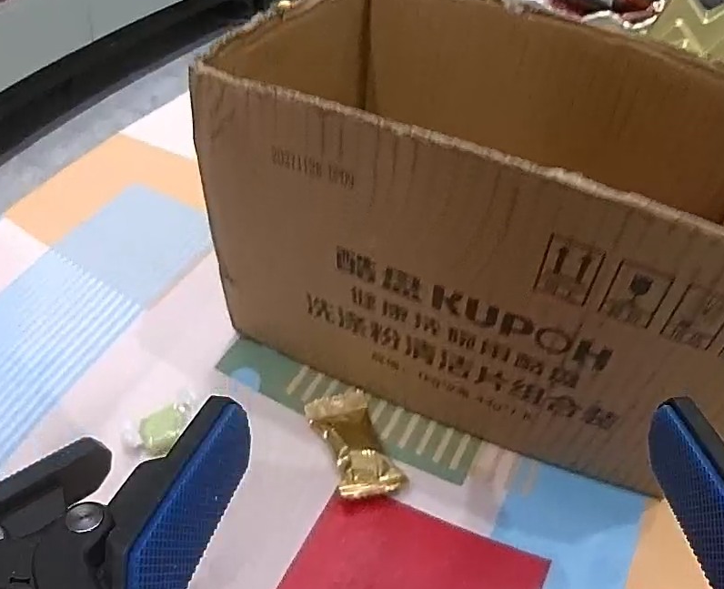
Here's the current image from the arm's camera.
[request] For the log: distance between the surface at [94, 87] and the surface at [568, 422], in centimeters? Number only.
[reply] 156.7
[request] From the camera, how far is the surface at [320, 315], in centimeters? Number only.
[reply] 23.9
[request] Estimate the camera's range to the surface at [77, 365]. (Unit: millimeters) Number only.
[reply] 276
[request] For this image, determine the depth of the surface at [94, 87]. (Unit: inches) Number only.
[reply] 54.2
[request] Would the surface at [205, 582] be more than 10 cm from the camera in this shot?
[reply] yep
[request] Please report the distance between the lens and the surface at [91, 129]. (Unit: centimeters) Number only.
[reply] 123.0
